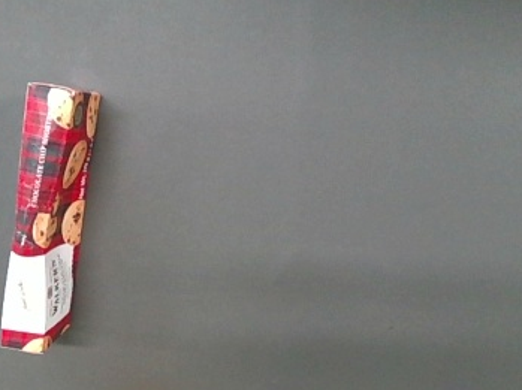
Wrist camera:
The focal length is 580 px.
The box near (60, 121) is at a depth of 18.2 inches.
